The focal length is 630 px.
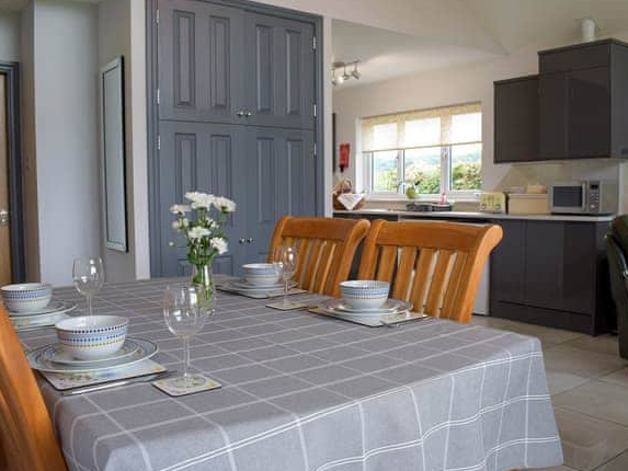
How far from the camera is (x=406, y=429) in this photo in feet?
3.47

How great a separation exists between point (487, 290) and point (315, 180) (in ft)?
5.96

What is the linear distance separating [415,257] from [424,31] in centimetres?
360

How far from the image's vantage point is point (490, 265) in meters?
5.17

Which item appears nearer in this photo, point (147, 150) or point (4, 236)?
point (147, 150)

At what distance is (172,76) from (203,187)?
0.69 m

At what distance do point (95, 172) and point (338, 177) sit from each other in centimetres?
362

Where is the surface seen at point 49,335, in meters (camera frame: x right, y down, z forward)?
(-0.61, 0.23, 1.46)

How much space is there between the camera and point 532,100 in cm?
522

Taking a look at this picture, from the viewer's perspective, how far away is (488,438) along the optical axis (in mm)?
1234

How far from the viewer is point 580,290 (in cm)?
458

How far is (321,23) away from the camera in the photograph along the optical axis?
4381 mm

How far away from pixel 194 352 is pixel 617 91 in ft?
14.4

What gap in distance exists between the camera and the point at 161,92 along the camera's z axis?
12.1ft

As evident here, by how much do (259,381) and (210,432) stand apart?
22cm

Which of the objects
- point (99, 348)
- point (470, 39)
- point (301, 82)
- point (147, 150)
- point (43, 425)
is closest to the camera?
point (43, 425)

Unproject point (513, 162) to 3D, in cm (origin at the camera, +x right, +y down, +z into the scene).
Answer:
(172, -63, 545)

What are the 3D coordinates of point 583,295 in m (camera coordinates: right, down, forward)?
(1.94, 0.43, 4.56)

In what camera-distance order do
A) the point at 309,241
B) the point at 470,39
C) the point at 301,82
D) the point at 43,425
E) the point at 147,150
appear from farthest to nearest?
the point at 470,39
the point at 301,82
the point at 147,150
the point at 309,241
the point at 43,425

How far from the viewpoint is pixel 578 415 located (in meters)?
2.94

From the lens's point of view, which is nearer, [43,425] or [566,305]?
[43,425]

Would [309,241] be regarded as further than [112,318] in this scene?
Yes

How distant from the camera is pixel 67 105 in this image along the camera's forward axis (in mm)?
4162
